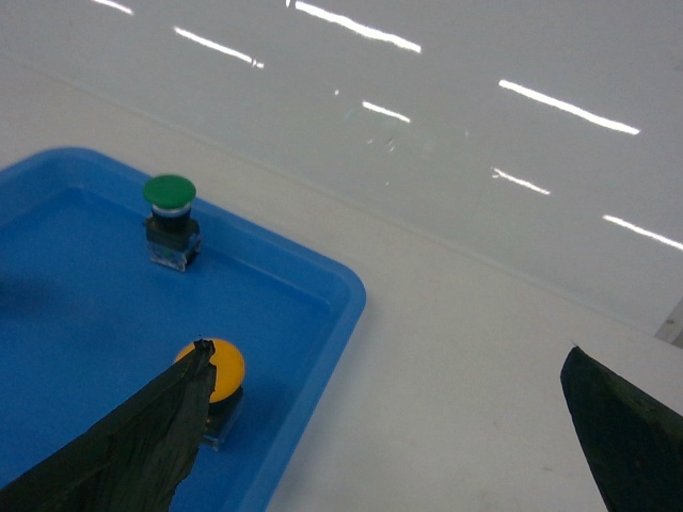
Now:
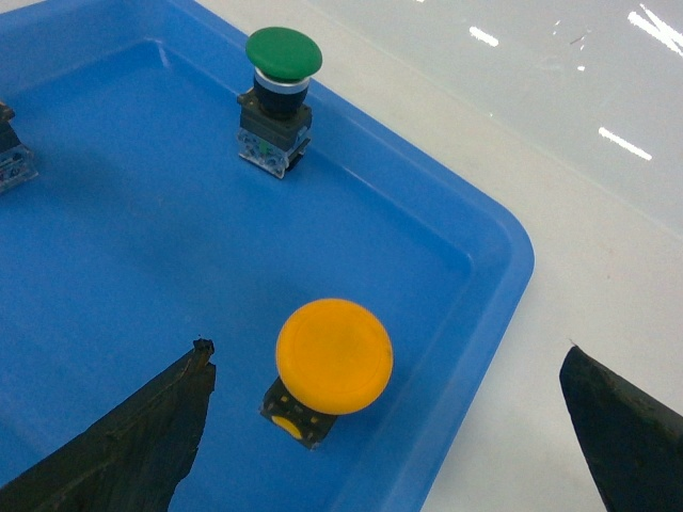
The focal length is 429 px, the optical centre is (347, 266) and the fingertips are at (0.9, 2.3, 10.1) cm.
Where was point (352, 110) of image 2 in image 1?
[230, 215]
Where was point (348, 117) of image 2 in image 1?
[228, 221]
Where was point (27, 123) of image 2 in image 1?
out of view
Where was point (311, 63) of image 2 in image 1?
[189, 195]
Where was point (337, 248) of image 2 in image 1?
[230, 312]
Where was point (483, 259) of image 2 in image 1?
[336, 302]
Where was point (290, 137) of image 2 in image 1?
[183, 242]
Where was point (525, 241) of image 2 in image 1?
[359, 285]
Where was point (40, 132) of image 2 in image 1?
out of view
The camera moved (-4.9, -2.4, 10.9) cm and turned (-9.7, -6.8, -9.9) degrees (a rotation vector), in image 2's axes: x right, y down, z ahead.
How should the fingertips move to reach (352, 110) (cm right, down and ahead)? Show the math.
Match in image 1: (230, 215)
Lens distortion: small
Without the rotation = (230, 215) rotated by (9.7, 6.8, 9.9) degrees = (297, 126)
Shift in x = 297 - 352 = -55 px
Pixels from centre = 297 - 347 = -50 px
Depth = (focal length * move right - pixels from centre * move ahead) / shift = (429 * (-4.9) - (-50) * 10.9) / (-55) = (-2102.1 - (-545)) / (-55) = -1557.1 / (-55) = 28.3 cm
Right of the camera = (x - centre x) * depth / focal length = (352 - 347) * 28.3 / 429 = 0.3 cm
Down from the camera = (y - centre y) * depth / focal length = (110 - 266) * 28.3 / 429 = -10.3 cm
From the fingertips = (right, down, depth) - fingertips = (0.3, -10.3, 28.3) - (0.9, 2.3, 10.1) = (-0.6, -12.6, 18.2) cm
Between the fingers? no
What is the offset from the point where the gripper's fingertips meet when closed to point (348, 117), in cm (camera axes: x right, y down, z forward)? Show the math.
Match in image 1: (228, 221)
Lens distortion: small
Without the rotation = (228, 221) rotated by (9.7, 6.8, 9.9) degrees = (294, 132)
Shift in x = 294 - 348 = -54 px
Pixels from centre = 294 - 347 = -53 px
Depth = (focal length * move right - pixels from centre * move ahead) / shift = (429 * (-4.9) - (-53) * 10.9) / (-54) = (-2102.1 - (-577.7)) / (-54) = -1524.4 / (-54) = 28.2 cm
Right of the camera = (x - centre x) * depth / focal length = (348 - 347) * 28.2 / 429 = 0.1 cm
Down from the camera = (y - centre y) * depth / focal length = (117 - 266) * 28.2 / 429 = -9.8 cm
From the fingertips = (right, down, depth) - fingertips = (0.1, -9.8, 28.2) - (0.9, 2.3, 10.1) = (-0.8, -12.1, 18.1) cm
Between the fingers? no
